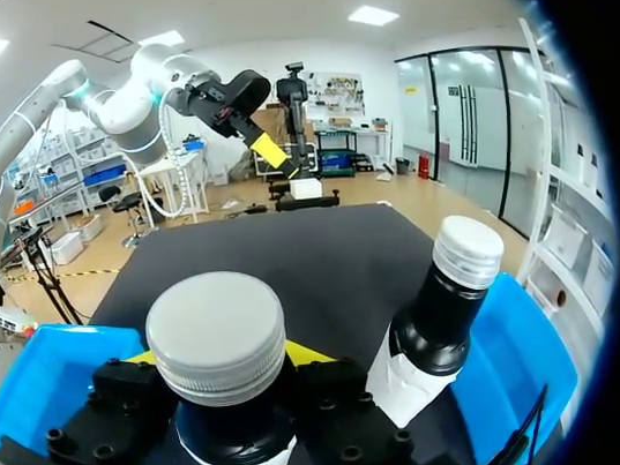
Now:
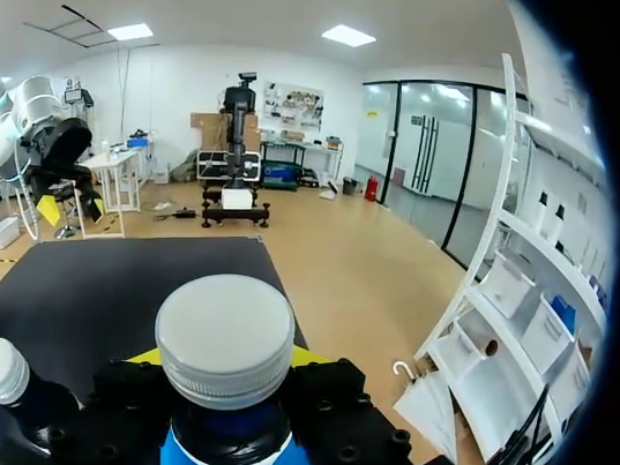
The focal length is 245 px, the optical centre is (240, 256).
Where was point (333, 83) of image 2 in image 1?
[367, 65]
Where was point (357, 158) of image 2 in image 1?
[404, 137]
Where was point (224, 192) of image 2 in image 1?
[293, 183]
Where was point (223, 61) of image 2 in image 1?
[259, 58]
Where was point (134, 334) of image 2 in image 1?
[344, 288]
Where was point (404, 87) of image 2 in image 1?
[434, 59]
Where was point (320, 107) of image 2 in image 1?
[360, 91]
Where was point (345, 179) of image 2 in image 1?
[398, 159]
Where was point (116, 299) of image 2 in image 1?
[300, 263]
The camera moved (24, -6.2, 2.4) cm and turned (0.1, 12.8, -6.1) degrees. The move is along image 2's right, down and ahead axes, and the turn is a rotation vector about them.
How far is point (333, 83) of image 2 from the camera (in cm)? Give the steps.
In image 1: (367, 65)
Lens distortion: too large to triangulate
Depth: about 337.6 cm
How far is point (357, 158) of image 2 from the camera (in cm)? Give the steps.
In image 1: (404, 137)
Lens distortion: too large to triangulate
Depth: about 415.9 cm
